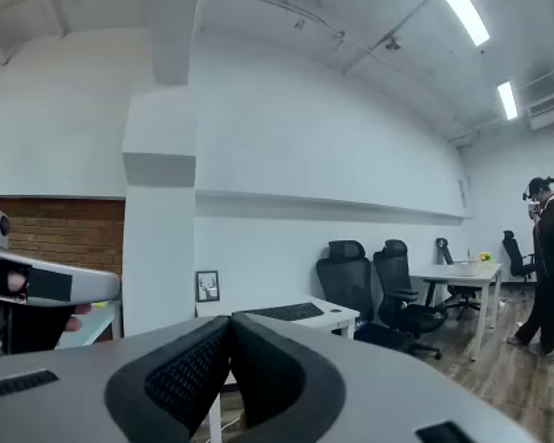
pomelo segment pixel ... not in view
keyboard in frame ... yes
